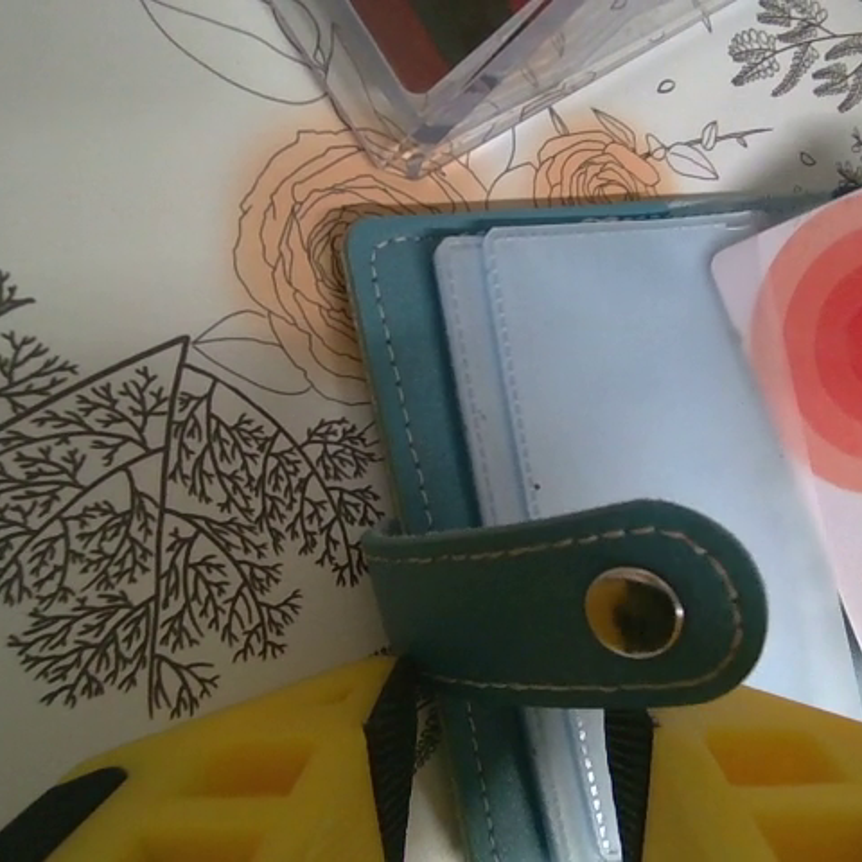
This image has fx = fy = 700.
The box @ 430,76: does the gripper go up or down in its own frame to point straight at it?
Up

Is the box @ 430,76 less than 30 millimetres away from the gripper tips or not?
No

